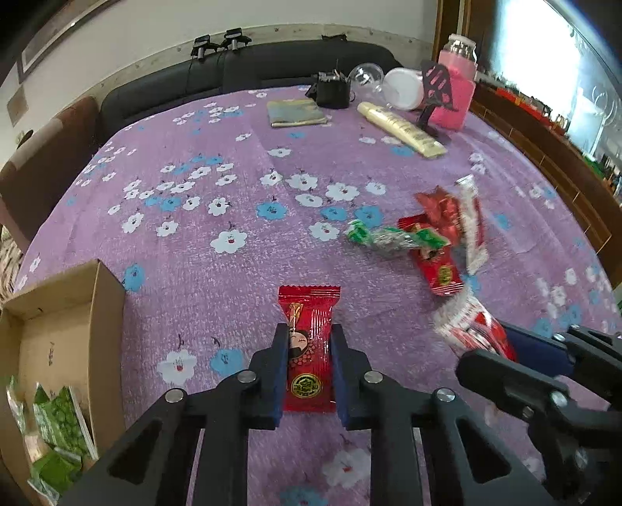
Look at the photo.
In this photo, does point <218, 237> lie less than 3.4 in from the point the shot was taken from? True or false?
False.
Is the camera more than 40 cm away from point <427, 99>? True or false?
False.
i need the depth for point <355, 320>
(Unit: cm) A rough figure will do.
13 cm.
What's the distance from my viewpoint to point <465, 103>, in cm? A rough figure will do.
26 cm.
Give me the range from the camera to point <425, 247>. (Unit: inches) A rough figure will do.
6 in.
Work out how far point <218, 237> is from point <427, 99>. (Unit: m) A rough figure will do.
0.33 m.
